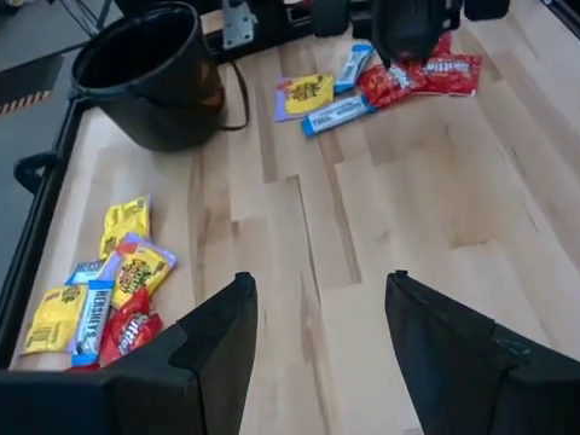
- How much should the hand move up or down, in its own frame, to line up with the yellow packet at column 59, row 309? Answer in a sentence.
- You'd move 7.6 inches down.
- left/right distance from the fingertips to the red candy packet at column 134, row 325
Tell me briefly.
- Around 6.6 inches to the left.
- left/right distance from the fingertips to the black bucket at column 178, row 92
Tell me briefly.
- Around 5.6 inches to the left.
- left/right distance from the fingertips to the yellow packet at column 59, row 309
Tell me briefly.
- Around 10.7 inches to the left.
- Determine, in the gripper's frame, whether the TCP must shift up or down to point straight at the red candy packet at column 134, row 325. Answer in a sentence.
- The gripper should go down.
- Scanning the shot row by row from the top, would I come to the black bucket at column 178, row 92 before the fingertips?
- Yes.
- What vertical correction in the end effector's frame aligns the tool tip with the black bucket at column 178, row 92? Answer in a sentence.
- The gripper should go 1.6 inches up.
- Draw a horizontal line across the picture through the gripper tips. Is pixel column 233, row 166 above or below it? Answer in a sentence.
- Pixel column 233, row 166 appears above the gripper tips in the picture.
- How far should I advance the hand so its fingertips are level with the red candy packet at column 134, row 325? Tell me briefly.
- About 9.5 inches.
